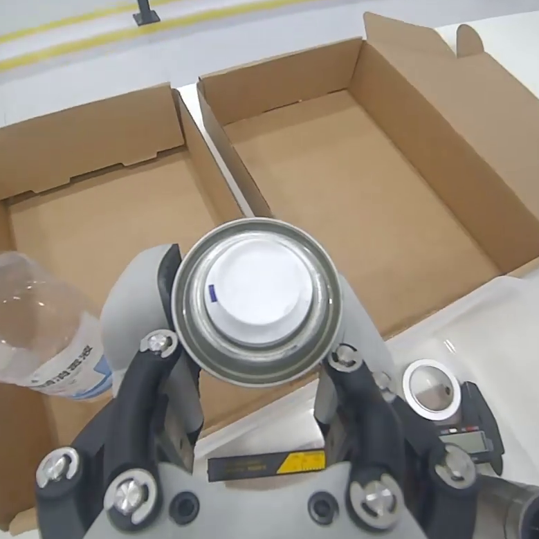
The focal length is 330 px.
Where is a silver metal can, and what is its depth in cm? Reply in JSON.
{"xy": [255, 298], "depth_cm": 9.4}
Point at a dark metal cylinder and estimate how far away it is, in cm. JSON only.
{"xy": [532, 526], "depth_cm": 19.4}
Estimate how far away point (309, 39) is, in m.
1.825
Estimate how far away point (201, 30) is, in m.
1.831
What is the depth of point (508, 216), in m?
0.303
